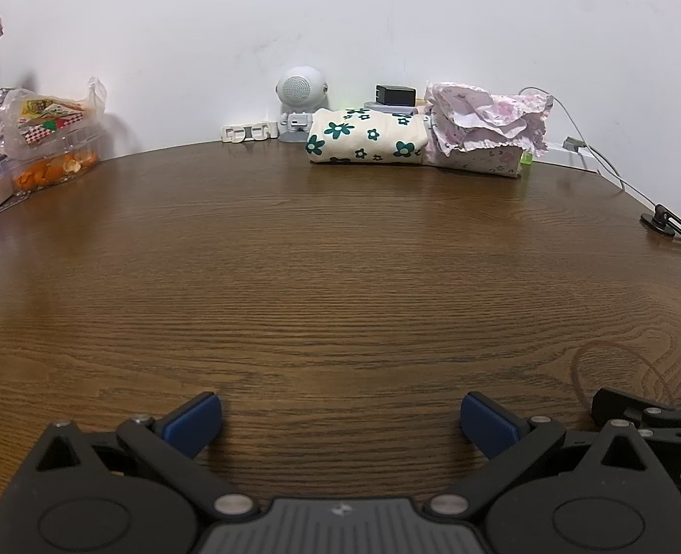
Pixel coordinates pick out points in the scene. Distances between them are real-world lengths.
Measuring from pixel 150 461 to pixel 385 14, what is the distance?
0.693m

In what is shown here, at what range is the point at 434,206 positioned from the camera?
1.140 feet

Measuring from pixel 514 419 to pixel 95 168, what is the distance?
0.763 metres

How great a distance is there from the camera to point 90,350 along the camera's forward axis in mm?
181

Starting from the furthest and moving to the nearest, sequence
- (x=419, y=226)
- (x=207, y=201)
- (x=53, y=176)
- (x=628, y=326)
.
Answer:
(x=53, y=176), (x=207, y=201), (x=419, y=226), (x=628, y=326)

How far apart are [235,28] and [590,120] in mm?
718

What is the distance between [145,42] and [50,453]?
0.748 meters

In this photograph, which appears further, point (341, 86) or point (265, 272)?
point (341, 86)

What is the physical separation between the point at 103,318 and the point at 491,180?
443mm

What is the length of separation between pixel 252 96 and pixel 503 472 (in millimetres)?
686

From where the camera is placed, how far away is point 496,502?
53 millimetres

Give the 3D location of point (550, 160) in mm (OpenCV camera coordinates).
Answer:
(372, -218, 553)

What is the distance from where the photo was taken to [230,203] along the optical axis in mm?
355

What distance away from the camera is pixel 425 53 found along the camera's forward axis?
1.834 ft

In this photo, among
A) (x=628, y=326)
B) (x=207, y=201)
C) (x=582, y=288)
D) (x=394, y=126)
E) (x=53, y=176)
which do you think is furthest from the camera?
(x=53, y=176)

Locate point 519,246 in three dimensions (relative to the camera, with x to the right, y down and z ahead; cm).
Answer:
(15.1, -2.9, 28.5)

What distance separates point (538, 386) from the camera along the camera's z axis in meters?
0.161

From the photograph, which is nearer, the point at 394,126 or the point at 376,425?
the point at 376,425

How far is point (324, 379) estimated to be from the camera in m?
0.170

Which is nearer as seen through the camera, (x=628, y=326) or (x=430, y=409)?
(x=430, y=409)

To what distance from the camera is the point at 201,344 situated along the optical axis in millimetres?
188

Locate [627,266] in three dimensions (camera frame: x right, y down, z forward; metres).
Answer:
(0.271, -0.018, 0.269)

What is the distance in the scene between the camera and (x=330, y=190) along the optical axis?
14.95 inches
